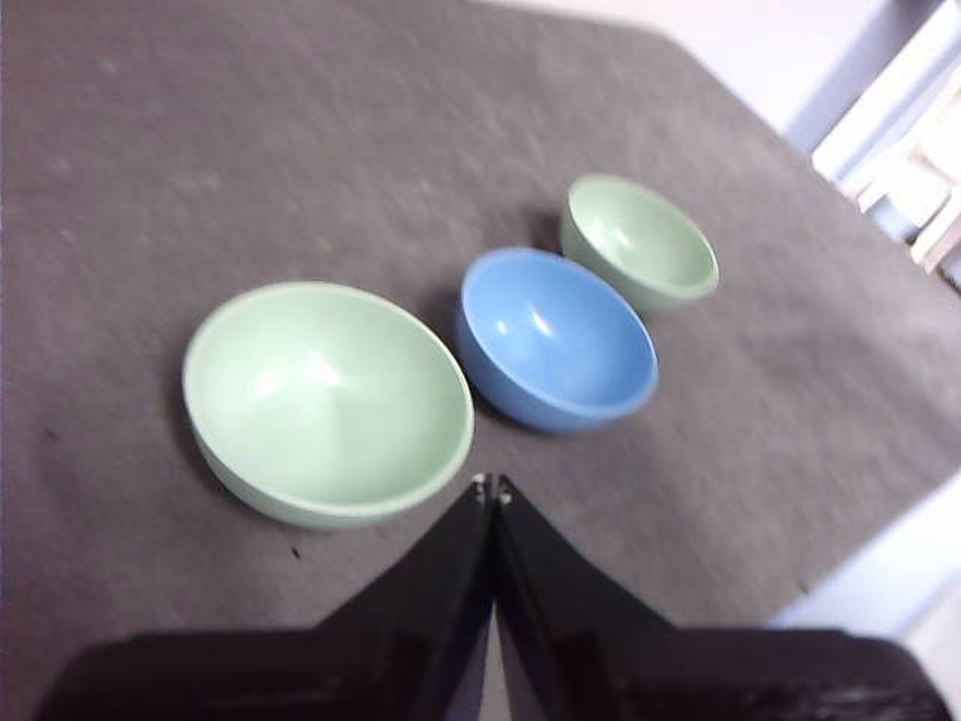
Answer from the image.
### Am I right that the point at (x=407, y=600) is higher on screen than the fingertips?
no

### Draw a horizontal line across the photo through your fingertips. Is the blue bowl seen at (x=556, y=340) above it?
yes

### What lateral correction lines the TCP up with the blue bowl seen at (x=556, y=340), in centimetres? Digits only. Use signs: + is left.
-4.6

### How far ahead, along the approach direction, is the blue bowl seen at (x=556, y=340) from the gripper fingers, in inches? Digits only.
14.3

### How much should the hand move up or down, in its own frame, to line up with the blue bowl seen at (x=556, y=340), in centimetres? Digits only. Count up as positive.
-8.8

